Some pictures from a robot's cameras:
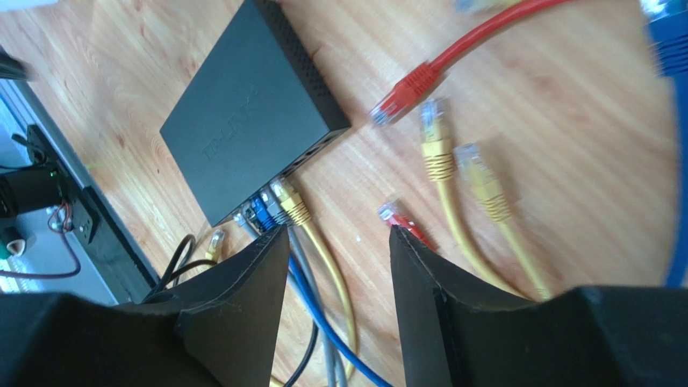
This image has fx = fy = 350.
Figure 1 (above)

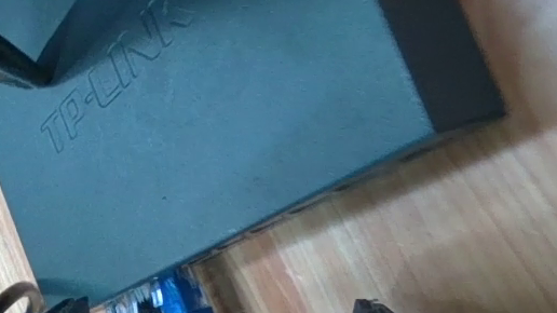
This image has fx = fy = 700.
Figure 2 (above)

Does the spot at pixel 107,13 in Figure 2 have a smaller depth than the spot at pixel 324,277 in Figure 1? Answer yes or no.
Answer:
yes
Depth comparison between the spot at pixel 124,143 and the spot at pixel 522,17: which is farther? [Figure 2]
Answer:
the spot at pixel 124,143
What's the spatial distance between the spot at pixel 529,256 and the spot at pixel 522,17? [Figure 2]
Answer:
0.043 m
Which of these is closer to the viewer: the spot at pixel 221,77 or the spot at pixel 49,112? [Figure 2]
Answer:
the spot at pixel 221,77
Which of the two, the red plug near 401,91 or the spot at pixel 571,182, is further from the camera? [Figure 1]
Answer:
the red plug near 401,91
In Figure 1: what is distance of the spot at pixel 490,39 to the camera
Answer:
0.167 m
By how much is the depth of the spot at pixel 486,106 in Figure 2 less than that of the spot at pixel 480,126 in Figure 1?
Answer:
0.055 m
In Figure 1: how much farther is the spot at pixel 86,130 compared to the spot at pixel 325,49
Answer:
0.228 m
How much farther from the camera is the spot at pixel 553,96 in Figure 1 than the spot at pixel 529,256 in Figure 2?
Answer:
0.028 m
